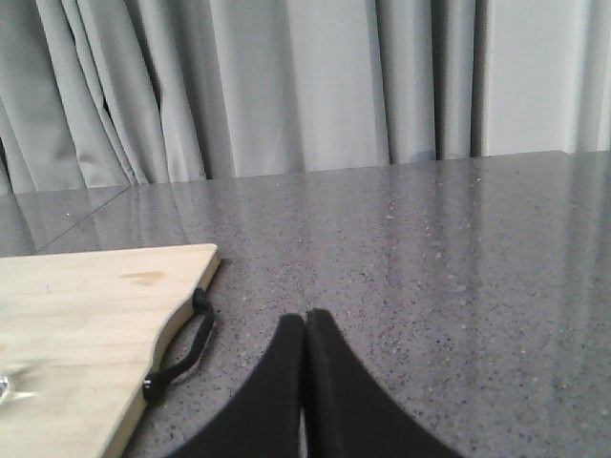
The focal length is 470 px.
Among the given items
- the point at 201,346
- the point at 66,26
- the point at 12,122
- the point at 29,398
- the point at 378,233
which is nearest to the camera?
the point at 29,398

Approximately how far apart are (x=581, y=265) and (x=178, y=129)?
1.878ft

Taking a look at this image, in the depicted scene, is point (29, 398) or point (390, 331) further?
point (390, 331)

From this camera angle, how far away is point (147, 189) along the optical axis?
73.0 cm

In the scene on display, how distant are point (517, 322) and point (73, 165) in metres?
0.710

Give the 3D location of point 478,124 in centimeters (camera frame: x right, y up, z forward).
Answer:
(25.9, 14.4, 71.7)

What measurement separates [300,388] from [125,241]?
484mm

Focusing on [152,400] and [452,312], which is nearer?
[152,400]

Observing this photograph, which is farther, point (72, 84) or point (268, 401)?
point (72, 84)

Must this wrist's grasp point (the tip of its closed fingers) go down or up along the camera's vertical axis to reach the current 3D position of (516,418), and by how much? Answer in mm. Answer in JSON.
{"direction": "down", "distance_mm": 66}

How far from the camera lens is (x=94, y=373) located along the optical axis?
27.1 centimetres

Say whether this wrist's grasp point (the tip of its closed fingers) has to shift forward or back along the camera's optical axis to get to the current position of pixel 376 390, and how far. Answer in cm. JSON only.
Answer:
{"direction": "back", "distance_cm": 3.9}

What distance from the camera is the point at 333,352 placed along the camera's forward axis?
9.2cm

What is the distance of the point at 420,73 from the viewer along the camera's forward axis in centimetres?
68.6

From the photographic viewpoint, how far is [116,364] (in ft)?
0.908

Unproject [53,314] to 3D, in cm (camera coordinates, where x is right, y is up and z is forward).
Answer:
(-18.7, -7.0, 34.5)

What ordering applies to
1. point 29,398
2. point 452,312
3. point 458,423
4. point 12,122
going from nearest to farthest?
point 458,423, point 29,398, point 452,312, point 12,122

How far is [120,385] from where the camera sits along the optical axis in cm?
25.9

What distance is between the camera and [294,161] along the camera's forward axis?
74.7cm

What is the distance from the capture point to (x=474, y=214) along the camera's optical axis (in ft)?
1.637

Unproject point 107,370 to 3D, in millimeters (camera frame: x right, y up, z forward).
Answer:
(-117, -88, 273)

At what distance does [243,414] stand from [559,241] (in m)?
0.415

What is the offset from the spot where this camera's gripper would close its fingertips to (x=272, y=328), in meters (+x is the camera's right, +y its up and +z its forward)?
(-0.026, -0.045, 0.210)

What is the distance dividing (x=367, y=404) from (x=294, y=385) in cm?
1.3

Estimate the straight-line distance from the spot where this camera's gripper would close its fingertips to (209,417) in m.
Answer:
0.163

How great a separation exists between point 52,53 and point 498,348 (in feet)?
2.362

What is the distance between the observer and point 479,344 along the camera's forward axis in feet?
0.946
